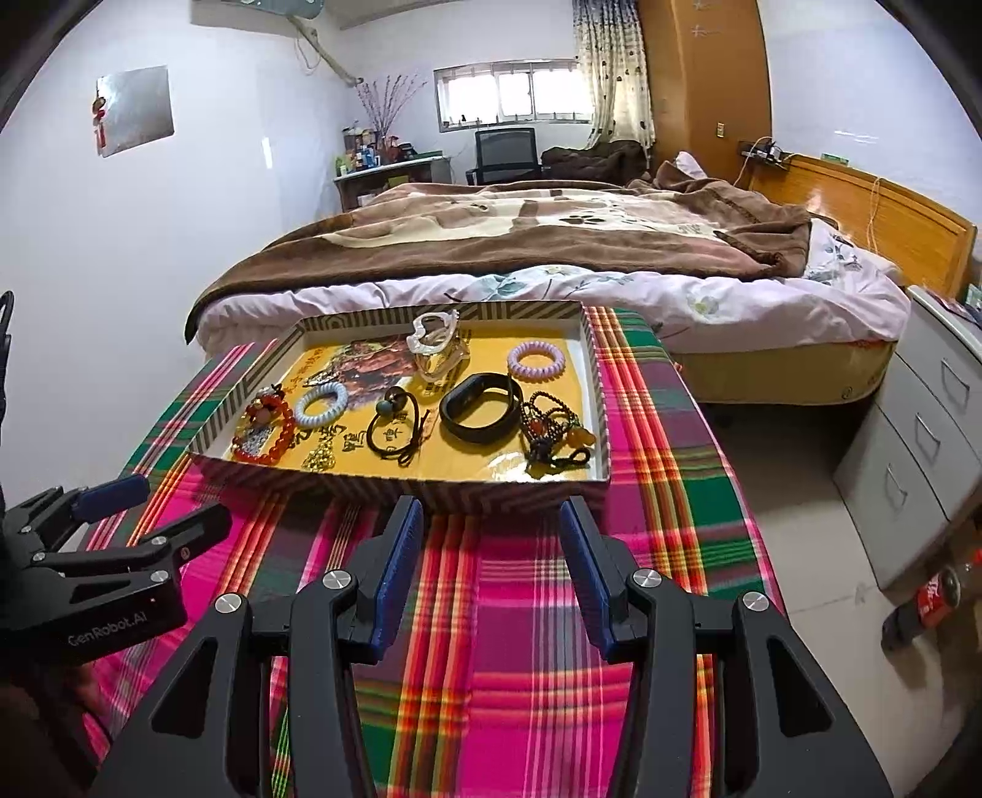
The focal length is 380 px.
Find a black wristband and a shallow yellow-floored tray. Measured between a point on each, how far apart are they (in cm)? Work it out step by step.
Black wristband: pixel (468, 391), depth: about 28.5 cm
Shallow yellow-floored tray: pixel (363, 347), depth: about 39.4 cm
Difference in the image plane: about 13.4 cm
Depth difference = 39.4 - 28.5 = 10.9 cm
Straight-line distance = sqrt(difference in the image plane^2 + depth difference^2) = sqrt(13.4^2 + 10.9^2) = 17.3 cm
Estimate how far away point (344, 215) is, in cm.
103.8
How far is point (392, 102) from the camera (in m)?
2.061
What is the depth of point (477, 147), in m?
2.206
